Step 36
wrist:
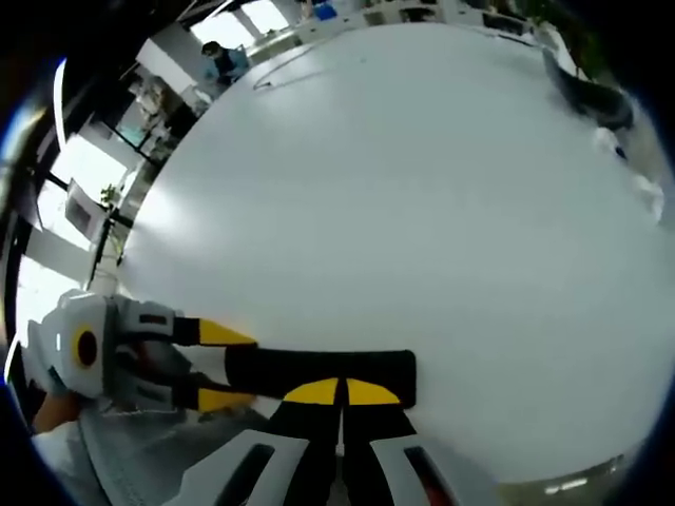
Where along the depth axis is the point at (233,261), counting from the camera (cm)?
21.8 centimeters.

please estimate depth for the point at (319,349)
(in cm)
15.5 centimeters.

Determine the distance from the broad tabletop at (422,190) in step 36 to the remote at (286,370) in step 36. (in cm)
17.2 centimeters.

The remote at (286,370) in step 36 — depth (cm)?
14.2 centimeters.

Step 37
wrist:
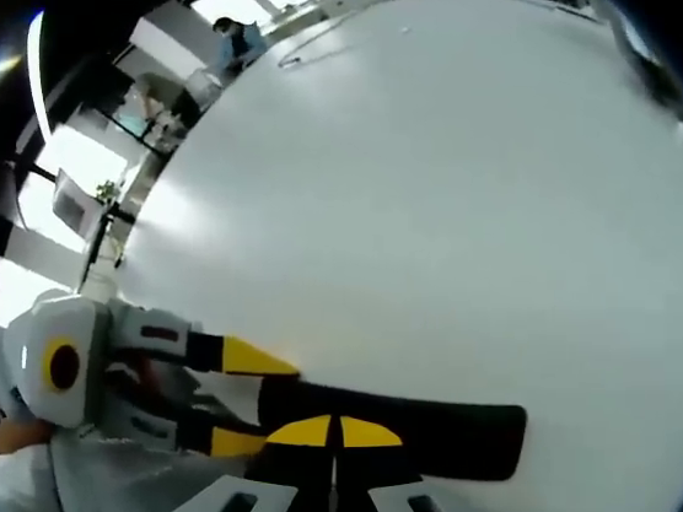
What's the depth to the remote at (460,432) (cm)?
9.1 centimeters.

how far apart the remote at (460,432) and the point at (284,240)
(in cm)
18.9 centimeters.

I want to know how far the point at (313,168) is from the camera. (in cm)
24.2 centimeters.

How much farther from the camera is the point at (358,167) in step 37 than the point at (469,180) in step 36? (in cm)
6.3 centimeters.

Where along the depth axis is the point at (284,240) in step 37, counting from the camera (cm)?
21.7 centimeters.

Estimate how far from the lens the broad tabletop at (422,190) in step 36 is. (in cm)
16.4 centimeters.

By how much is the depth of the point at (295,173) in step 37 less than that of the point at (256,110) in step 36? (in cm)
11.0 centimeters.

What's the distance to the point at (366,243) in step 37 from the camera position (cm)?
17.6 centimeters.

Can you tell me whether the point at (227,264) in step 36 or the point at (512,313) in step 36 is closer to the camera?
The point at (512,313) in step 36.

